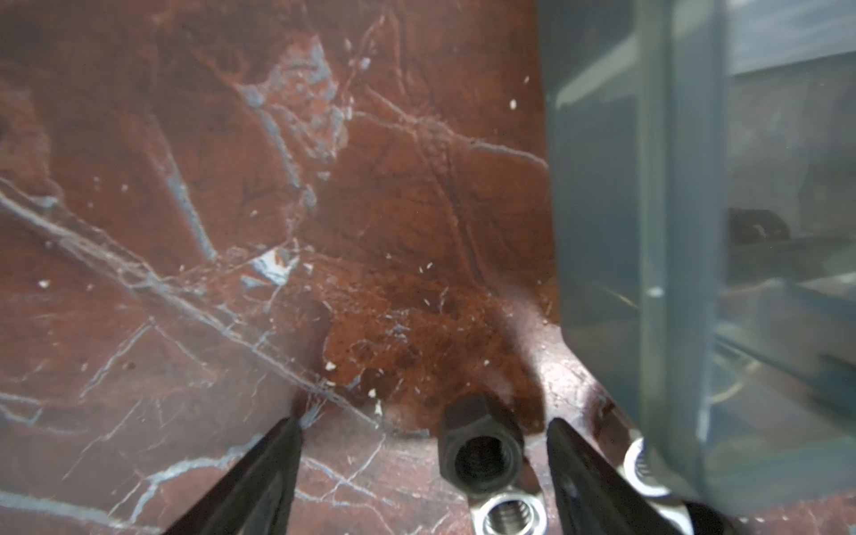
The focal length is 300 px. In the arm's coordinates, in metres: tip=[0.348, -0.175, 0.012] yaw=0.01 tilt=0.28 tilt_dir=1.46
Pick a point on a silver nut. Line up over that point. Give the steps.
Silver nut: at (507, 514)
Going straight down, the gripper lands at: (423, 428)
Error right in the image ≈ 0.027 m
Error up in the image ≈ -0.023 m
Image right, in the arm's axes = (cos(yaw), sin(yaw)) = (cos(0.01), sin(0.01)) = (1.000, 0.010)
Image up, in the arm's axes = (-sin(yaw), cos(yaw)) = (-0.010, 1.000)
Move = error right × image right + error up × image up = 0.027 × (1.000, 0.010) + (-0.023) × (-0.010, 1.000) = (0.027, -0.023) m
Goal = tip + move = (0.348, -0.175) + (0.027, -0.023) = (0.375, -0.198) m
Distance to move = √(0.027² + (-0.023)²) = 0.035 m
Lined up already (within 0.02 m)? 0.035 ≥ 0.02, so no
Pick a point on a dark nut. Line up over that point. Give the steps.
Dark nut: at (482, 451)
Going straight down, the gripper lands at: (423, 428)
Error right in the image ≈ 0.017 m
Error up in the image ≈ 0.000 m
Image right, in the arm's axes = (cos(yaw), sin(yaw)) = (cos(0.01), sin(0.01)) = (1.000, 0.010)
Image up, in the arm's axes = (-sin(yaw), cos(yaw)) = (-0.010, 1.000)
Move = error right × image right + error up × image up = 0.017 × (1.000, 0.010) + 0.000 × (-0.010, 1.000) = (0.017, 0.000) m
Goal = tip + move = (0.348, -0.175) + (0.017, 0.000) = (0.365, -0.175) m
Distance to move = √(0.017² + 0.000²) = 0.017 m
Lined up already (within 0.02 m)? 0.017 < 0.02, so yes
